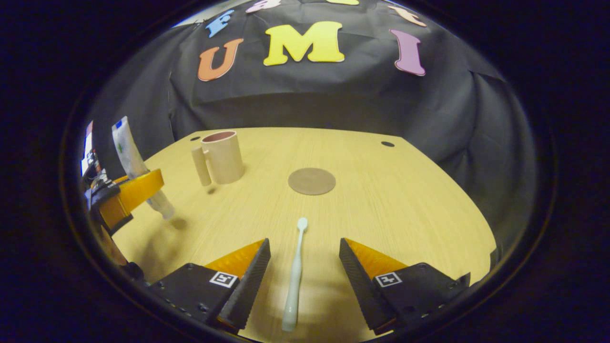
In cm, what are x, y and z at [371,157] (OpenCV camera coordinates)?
(18.7, -5.8, 40.4)

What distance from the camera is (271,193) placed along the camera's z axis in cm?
27.2

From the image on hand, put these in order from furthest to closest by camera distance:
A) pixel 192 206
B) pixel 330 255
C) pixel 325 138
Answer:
pixel 325 138 → pixel 192 206 → pixel 330 255

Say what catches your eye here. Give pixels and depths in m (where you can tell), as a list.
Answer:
- toothbrush (294,277): 0.134 m
- cup (223,156): 0.264 m
- coaster (311,181): 0.306 m
- toothpaste (136,165)
- bench (405,200): 0.245 m

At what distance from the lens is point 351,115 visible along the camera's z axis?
0.561 metres

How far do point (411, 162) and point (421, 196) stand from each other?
183 mm

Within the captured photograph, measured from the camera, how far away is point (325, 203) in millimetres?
250

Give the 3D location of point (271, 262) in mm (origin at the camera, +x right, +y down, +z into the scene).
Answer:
(-43, 123, 156)

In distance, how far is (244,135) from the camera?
575 millimetres

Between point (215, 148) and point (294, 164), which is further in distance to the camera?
point (294, 164)

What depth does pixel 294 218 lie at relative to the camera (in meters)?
0.221

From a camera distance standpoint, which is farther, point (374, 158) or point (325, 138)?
point (325, 138)

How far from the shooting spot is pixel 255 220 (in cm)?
21.6

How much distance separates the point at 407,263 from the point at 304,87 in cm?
67.2

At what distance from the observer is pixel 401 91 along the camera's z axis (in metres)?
0.433

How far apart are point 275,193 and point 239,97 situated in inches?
22.75

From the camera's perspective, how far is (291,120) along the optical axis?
0.617m

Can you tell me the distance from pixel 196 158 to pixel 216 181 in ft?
0.296
